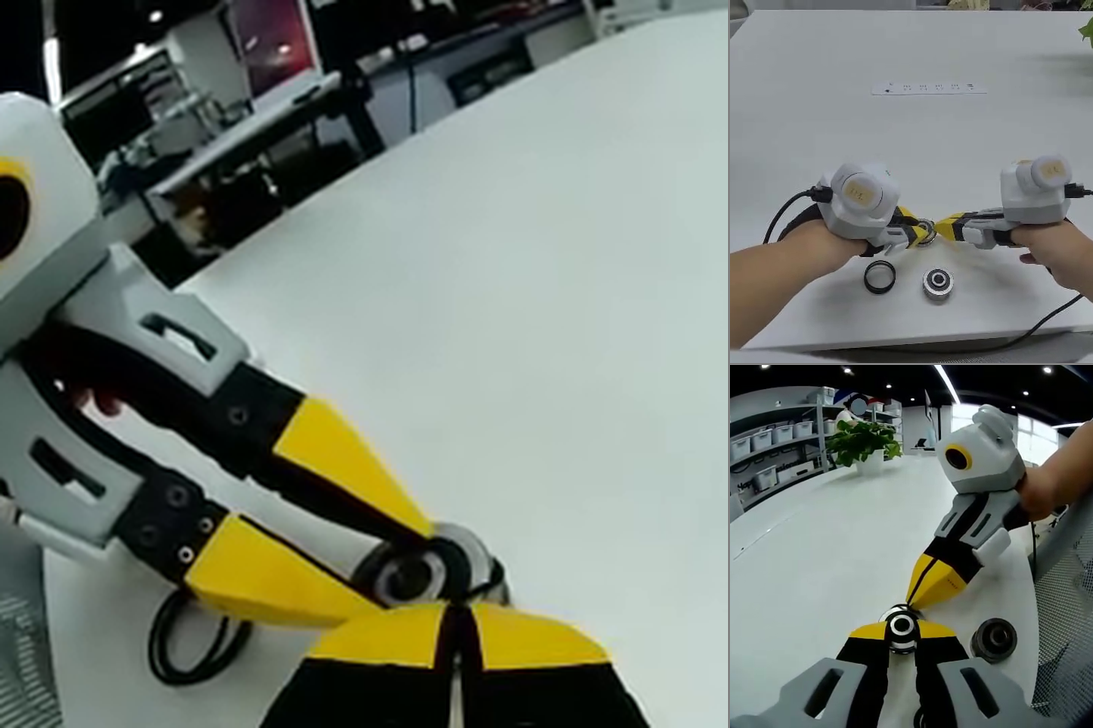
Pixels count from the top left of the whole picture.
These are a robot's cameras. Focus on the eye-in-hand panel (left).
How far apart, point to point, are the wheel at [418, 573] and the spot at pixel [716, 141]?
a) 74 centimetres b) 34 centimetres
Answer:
b)
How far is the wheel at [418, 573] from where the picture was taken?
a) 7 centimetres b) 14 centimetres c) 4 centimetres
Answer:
b)
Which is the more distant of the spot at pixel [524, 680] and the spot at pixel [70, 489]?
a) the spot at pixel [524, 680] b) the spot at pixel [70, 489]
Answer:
b)
